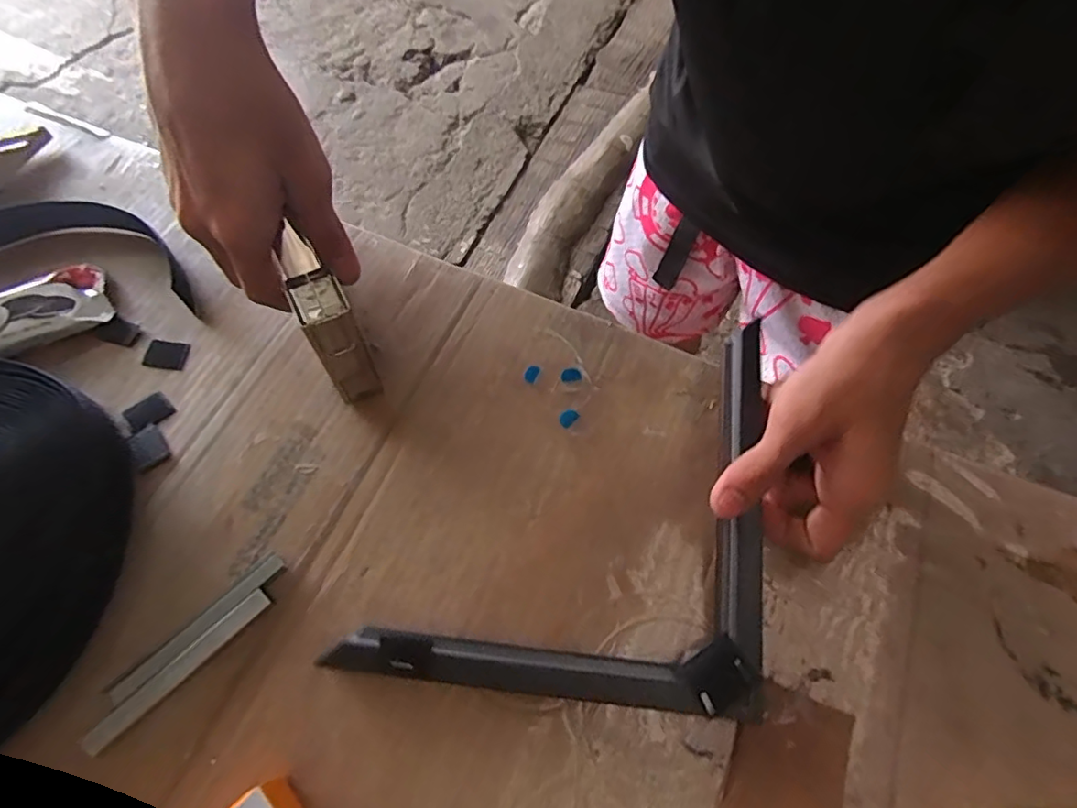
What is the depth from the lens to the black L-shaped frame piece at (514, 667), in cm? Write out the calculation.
Edge pixels: (317, 665), (758, 321)
Real size parallel to the image plane ≈ 28.3 cm
Size in pixels = sqrt((758 - 317)^2 + (665 - 321)^2) = 559 px
Focal length ≈ 550 px
Depth = focal length * real size / size in pixels = 550 * 28.3 / 559 = 27.8 cm
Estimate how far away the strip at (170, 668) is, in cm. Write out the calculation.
Edge pixels: (80, 741), (286, 567)
Real size parallel to the image plane ≈ 12.7 cm
Size in pixels = sqrt((286 - 80)^2 + (741 - 567)^2) = 270 px
Depth = focal length * real size / size in pixels = 550 * 12.7 / 270 = 25.9 cm
